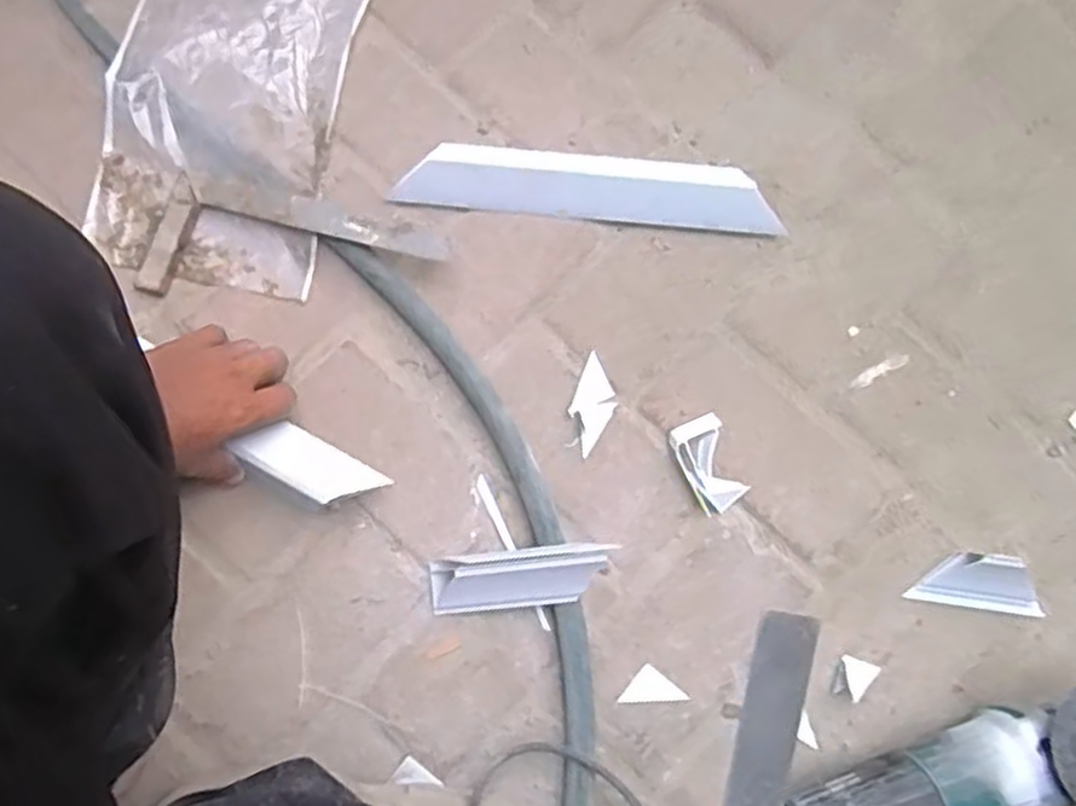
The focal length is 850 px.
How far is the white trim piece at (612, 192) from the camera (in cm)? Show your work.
Endpoints: (392, 189), (784, 224)
Actual size ~ 32.1 cm
Apparent size = sqrt((784 - 392)**2 + (224 - 189)**2) = 394 px
Depth = focal length * actual size / apparent size = 850 * 32.1 / 394 = 69.3 cm
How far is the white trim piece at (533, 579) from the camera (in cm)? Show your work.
Endpoints: (429, 584), (609, 564)
Actual size ~ 14.4 cm
Apparent size = sqrt((609 - 429)**2 + (584 - 564)**2) = 181 px
Depth = focal length * actual size / apparent size = 850 * 14.4 / 181 = 67.6 cm
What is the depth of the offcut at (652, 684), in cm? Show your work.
Endpoints: (618, 699), (689, 696)
Actual size ~ 5.4 cm
Apparent size = sqrt((689 - 618)**2 + (699 - 696)**2) = 71 px
Depth = focal length * actual size / apparent size = 850 * 5.4 / 71 = 64.6 cm
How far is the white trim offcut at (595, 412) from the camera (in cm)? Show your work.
Endpoints: (592, 351), (585, 459)
Actual size ~ 8.7 cm
Apparent size = sqrt((592 - 585)**2 + (459 - 351)**2) = 108 px
Depth = focal length * actual size / apparent size = 850 * 8.7 / 108 = 68.5 cm
